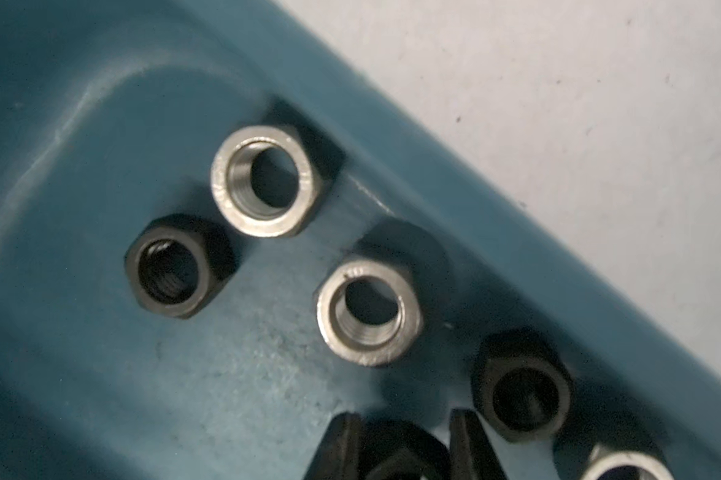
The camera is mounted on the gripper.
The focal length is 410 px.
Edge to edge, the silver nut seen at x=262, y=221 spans 0.023 m.
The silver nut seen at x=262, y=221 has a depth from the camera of 0.092 m.
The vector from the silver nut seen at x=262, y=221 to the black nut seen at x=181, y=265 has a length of 0.029 m.
